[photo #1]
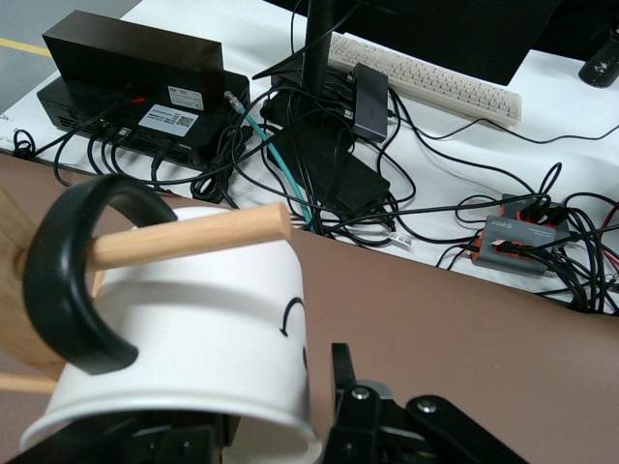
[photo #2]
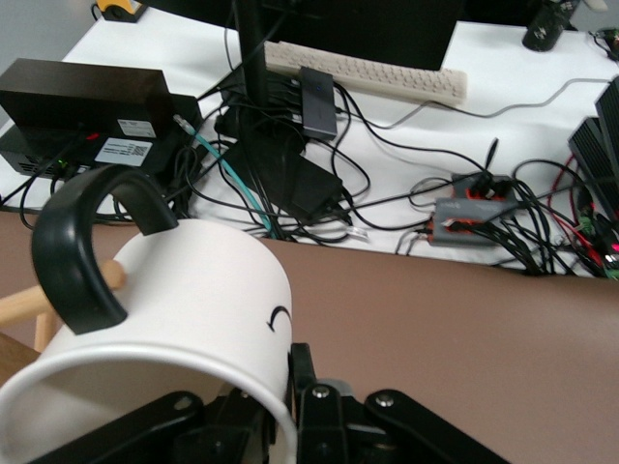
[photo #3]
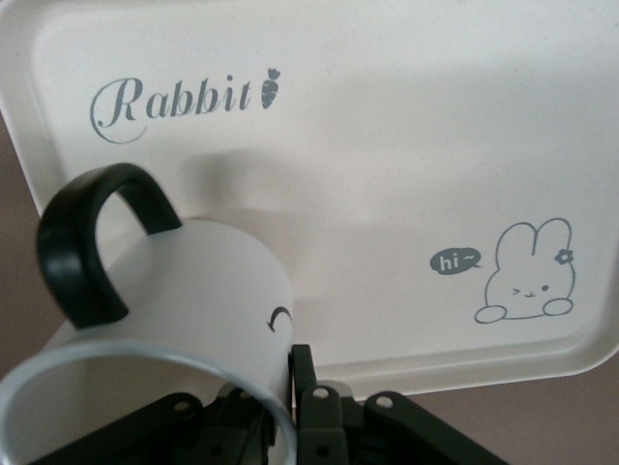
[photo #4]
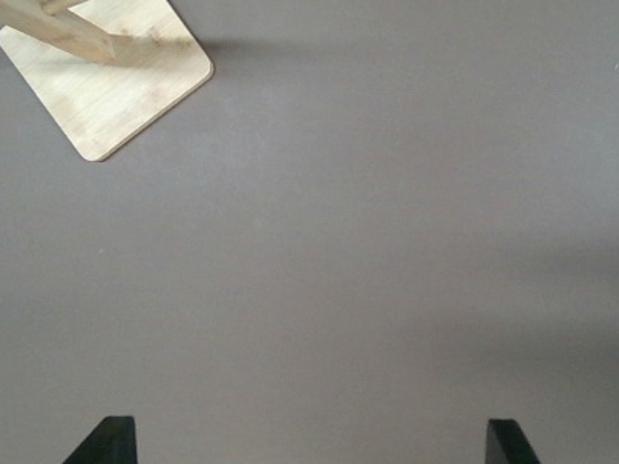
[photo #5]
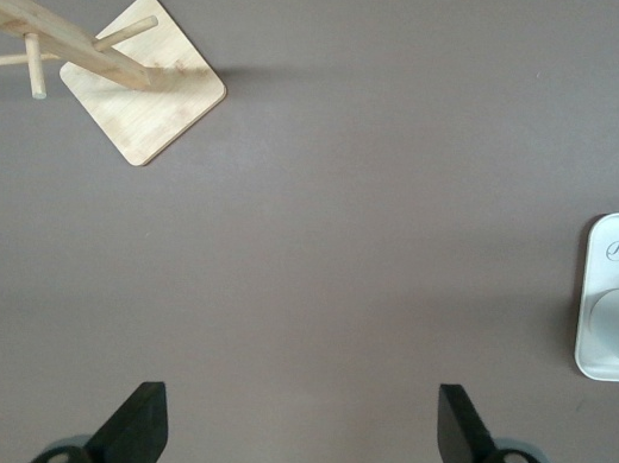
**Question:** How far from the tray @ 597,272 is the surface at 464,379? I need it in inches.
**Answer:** 8.8 inches

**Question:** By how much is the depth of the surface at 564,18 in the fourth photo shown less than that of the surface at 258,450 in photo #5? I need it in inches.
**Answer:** 3.3 inches

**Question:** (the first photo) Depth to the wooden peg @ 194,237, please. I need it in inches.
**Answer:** 3.7 inches

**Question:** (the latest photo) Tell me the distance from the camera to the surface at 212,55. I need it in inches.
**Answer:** 23.5 inches

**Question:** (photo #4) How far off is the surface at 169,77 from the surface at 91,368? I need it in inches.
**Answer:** 12.2 inches

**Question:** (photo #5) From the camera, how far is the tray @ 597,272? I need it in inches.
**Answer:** 22.7 inches

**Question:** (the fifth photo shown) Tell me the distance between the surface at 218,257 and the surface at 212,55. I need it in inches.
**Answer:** 10.2 inches

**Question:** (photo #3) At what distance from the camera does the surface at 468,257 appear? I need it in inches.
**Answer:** 8.1 inches

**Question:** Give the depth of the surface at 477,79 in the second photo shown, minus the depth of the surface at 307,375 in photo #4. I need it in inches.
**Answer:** 6.9 inches

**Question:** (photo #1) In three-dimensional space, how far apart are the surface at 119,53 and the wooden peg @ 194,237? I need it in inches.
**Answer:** 21.3 inches

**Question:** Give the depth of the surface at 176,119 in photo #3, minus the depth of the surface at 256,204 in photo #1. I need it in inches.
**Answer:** -14.3 inches

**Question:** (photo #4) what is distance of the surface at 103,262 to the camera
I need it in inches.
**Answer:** 24.4 inches

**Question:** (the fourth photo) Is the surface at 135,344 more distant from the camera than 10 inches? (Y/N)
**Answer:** Y

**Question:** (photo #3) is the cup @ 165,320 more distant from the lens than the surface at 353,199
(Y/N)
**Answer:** N

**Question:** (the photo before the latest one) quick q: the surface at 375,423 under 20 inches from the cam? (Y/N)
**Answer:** N

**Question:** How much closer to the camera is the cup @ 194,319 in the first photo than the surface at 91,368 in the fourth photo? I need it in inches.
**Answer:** 20.3 inches

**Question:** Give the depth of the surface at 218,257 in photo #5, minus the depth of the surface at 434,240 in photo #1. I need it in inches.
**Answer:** 3.5 inches

